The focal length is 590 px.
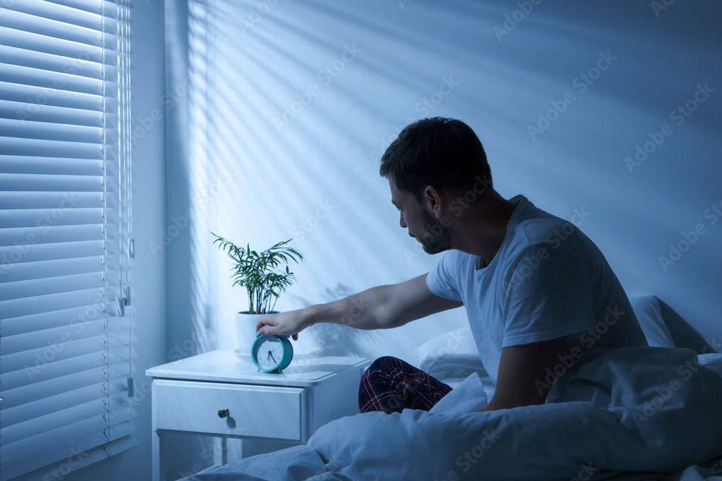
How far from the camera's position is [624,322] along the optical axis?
3.80ft

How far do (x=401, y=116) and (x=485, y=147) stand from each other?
1.02 feet

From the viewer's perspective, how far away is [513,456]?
2.68 ft

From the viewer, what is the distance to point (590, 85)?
182 cm

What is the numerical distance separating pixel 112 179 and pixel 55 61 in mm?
413

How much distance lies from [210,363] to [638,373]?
141cm

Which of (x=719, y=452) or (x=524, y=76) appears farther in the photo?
(x=524, y=76)

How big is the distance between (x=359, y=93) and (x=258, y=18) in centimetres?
51

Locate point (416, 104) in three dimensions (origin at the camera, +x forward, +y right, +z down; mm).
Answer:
(2001, 189, -462)

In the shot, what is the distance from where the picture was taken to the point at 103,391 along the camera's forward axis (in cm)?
197

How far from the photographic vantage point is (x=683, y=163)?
1739 millimetres

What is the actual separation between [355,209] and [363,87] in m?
0.43

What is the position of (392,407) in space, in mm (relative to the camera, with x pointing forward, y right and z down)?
(1331, 72, 379)

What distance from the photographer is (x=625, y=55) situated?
1788 mm

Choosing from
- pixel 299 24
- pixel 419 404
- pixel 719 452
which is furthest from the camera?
pixel 299 24

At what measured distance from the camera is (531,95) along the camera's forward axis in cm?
188

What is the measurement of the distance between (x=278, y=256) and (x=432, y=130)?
1.02m

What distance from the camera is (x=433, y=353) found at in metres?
1.75

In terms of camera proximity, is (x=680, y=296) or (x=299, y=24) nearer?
(x=680, y=296)

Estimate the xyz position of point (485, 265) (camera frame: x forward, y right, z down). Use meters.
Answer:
(1.30, 0.27, 0.06)

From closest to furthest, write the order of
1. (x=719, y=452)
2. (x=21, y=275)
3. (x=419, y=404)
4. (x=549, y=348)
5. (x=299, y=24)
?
(x=719, y=452) < (x=549, y=348) < (x=419, y=404) < (x=21, y=275) < (x=299, y=24)

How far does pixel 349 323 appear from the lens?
1736 millimetres

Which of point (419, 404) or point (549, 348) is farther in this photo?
point (419, 404)
